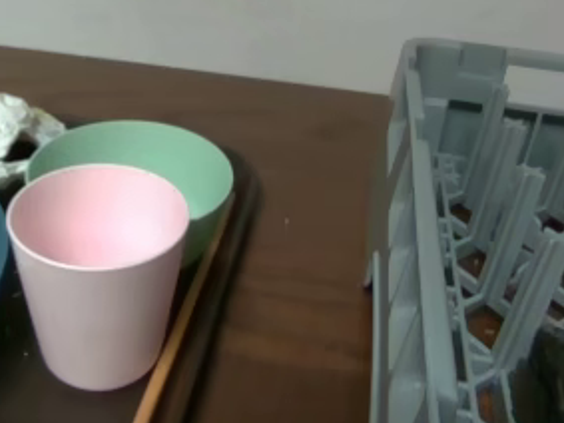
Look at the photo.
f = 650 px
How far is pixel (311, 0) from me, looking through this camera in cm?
57.4 cm.

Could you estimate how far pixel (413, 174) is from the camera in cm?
29.2 cm.

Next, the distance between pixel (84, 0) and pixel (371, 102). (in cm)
28.8 cm.

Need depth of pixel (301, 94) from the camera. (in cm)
60.1 cm.

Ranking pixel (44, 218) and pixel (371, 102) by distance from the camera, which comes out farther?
Pixel (371, 102).

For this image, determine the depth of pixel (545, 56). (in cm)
45.5 cm.

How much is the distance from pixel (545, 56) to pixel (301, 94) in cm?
21.6 cm.

